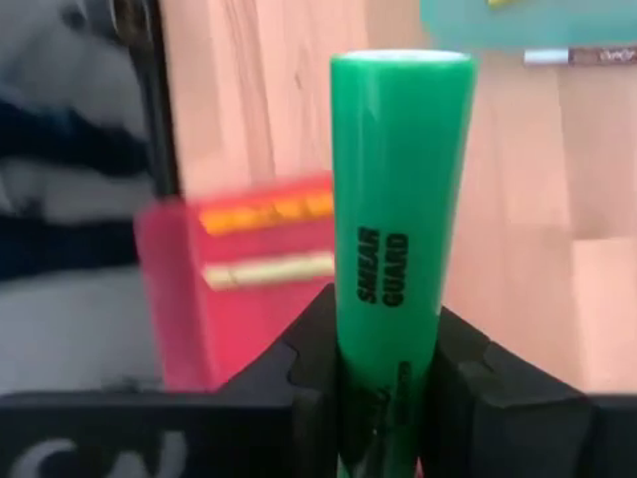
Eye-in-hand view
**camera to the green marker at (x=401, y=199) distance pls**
57 mm

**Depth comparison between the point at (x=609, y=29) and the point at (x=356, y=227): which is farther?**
the point at (x=609, y=29)

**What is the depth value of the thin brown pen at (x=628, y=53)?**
305 mm

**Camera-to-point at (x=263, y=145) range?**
384 mm

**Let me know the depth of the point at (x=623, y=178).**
307 mm

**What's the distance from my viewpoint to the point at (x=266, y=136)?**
383 mm

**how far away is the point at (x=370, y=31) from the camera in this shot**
351 mm

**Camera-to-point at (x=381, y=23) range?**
349 mm

